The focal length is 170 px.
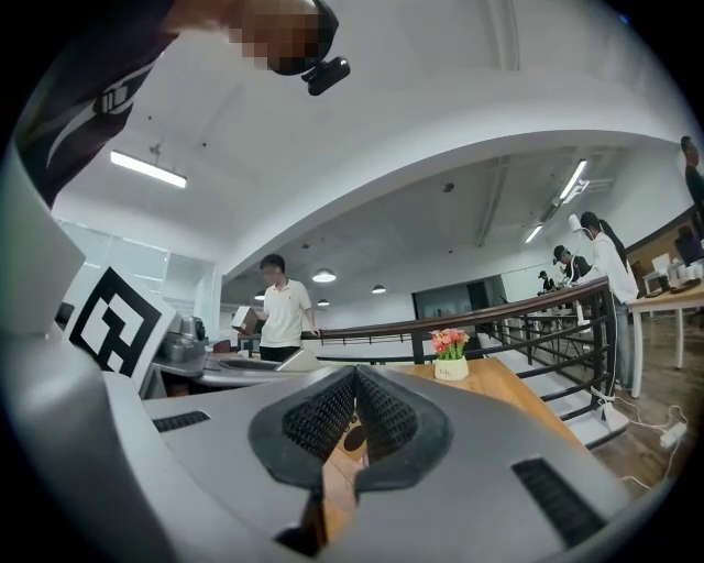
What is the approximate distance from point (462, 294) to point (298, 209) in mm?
7122

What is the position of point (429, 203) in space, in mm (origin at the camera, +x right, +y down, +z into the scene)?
(1886, -1868, 3669)

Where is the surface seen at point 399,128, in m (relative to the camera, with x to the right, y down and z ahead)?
(0.524, -1.692, 1.432)

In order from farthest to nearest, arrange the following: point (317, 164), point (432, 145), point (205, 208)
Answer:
point (205, 208) > point (317, 164) > point (432, 145)

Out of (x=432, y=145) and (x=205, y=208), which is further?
(x=205, y=208)

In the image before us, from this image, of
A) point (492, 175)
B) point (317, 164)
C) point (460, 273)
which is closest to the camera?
point (317, 164)

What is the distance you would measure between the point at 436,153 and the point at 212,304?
4.35 metres

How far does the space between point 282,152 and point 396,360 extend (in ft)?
11.63

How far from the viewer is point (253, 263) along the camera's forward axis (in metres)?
2.85

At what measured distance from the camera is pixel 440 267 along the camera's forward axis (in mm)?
6267

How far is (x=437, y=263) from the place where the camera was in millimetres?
6339

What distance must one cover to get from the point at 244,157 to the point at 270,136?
0.69 m

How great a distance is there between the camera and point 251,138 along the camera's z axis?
6.753 feet

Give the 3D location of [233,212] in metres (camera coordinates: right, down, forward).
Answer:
(-3.044, -1.719, 3.555)

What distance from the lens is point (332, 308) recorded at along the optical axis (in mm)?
8551

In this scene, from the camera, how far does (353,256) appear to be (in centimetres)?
609.5

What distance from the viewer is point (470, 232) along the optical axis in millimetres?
4809

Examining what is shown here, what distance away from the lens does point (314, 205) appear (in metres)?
1.83

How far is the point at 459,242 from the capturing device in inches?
211.53

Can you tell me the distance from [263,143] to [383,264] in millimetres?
5708

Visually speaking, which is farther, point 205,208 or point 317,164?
point 205,208

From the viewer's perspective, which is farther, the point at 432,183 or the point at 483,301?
the point at 483,301

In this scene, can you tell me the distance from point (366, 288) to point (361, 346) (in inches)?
126.75
